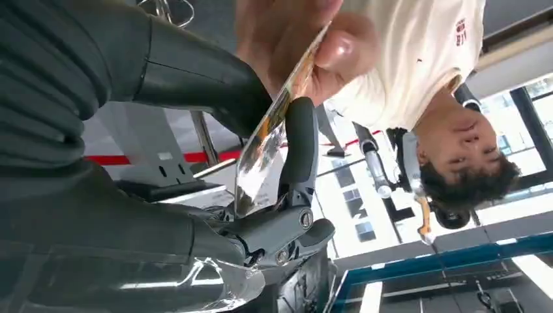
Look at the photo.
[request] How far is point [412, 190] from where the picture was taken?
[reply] 1669 millimetres
